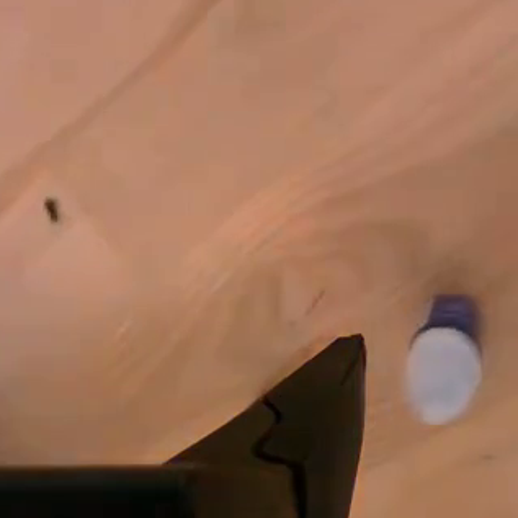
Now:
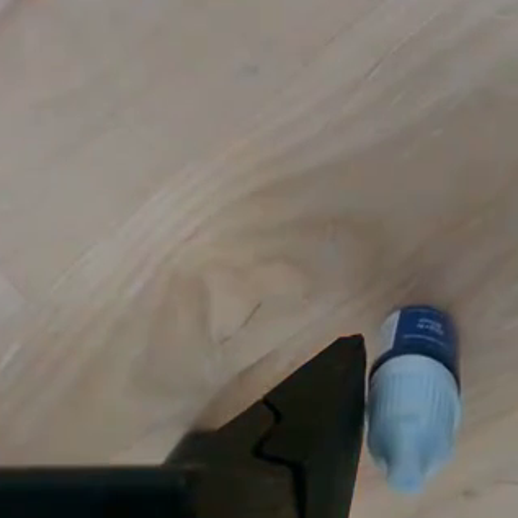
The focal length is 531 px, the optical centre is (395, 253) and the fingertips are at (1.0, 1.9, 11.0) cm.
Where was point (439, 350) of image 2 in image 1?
[467, 332]
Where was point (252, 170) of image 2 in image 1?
[321, 187]
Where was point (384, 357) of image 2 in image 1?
[418, 337]
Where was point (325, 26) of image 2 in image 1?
[385, 78]
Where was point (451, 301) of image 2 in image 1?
[481, 290]
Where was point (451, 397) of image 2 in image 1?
[476, 372]
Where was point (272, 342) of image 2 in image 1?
[330, 325]
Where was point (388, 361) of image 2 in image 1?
[421, 341]
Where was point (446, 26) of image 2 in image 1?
[480, 78]
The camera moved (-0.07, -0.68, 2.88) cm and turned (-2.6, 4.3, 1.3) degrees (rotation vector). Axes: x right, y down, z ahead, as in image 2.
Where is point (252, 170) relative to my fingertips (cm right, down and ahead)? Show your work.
Match in image 1: (321, 187)
Lens distortion: small
Without the rotation = (321, 187) rotated by (2.6, -4.3, -1.3) degrees = (277, 163)
Shift in x = 277 - 252 = 25 px
Pixels from centre = 277 - 395 = -118 px
Depth = (focal length * move right - pixels from centre * move ahead) / shift = (531 * (-0.07) - (-118) * 2.88) / 25 = (-37.17 - (-339.84)) / 25 = 302.67 / 25 = 12.1 cm
Right of the camera = (x - centre x) * depth / focal length = (252 - 395) * 12.1 / 531 = -3.3 cm
Down from the camera = (y - centre y) * depth / focal length = (170 - 253) * 12.1 / 531 = -1.9 cm
Offset = (right, down, depth) - fingertips = (-3.3, -1.9, 12.1) - (1.0, 1.9, 11.0) = (-4.3, -3.8, 1.1) cm
Would the fingertips close on that exact spot? no
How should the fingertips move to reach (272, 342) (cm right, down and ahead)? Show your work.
Match in image 1: (330, 325)
Lens distortion: small
Without the rotation = (330, 325) rotated by (2.6, -4.3, -1.3) degrees = (291, 303)
Shift in y = 303 - 342 = -39 px
Pixels from centre = 303 - 253 = 50 px
Depth = (focal length * move down - pixels from centre * move ahead) / shift = (531 * (-0.68) - 50 * 2.88) / (-39) = (-361.08 - 144) / (-39) = -505.08 / (-39) = 13.0 cm
Right of the camera = (x - centre x) * depth / focal length = (272 - 395) * 13.0 / 531 = -3.0 cm
Down from the camera = (y - centre y) * depth / focal length = (342 - 253) * 13.0 / 531 = 2.2 cm
Offset = (right, down, depth) - fingertips = (-3.0, 2.2, 13.0) - (1.0, 1.9, 11.0) = (-4.0, 0.3, 2.0) cm
Would the fingertips close on that exact spot? no
